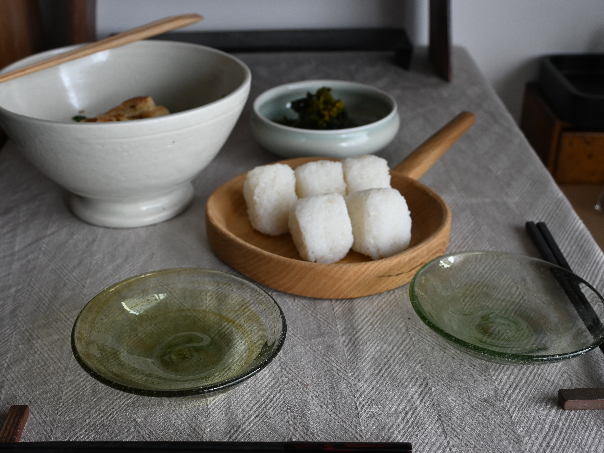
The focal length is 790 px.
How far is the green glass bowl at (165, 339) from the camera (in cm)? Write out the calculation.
Edges: (71, 332), (285, 331)
Physical span ≈ 13.2 cm
Apparent span = √((285 − 71)² + (332 − 331)²) = 214 px
Depth = focal length × physical span ÷ apparent span = 790 × 13.2 ÷ 214 = 48.7 cm
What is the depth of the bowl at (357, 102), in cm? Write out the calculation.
Edges: (251, 116), (400, 121)
Physical span ≈ 14.6 cm
Apparent span = √((400 − 251)² + (121 − 116)²) = 149 px
Depth = focal length × physical span ÷ apparent span = 790 × 14.6 ÷ 149 = 77.4 cm
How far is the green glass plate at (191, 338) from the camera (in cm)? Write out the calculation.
Edges: (72, 331), (285, 331)
Physical span ≈ 13.2 cm
Apparent span = 285 − 72 = 213 px
Depth = focal length × physical span ÷ apparent span = 790 × 13.2 ÷ 213 = 49.0 cm
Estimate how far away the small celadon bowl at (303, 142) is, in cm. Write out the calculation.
Edges: (251, 117), (400, 120)
Physical span ≈ 14.6 cm
Apparent span = √((400 − 251)² + (120 − 117)²) = 149 px
Depth = focal length × physical span ÷ apparent span = 790 × 14.6 ÷ 149 = 77.4 cm
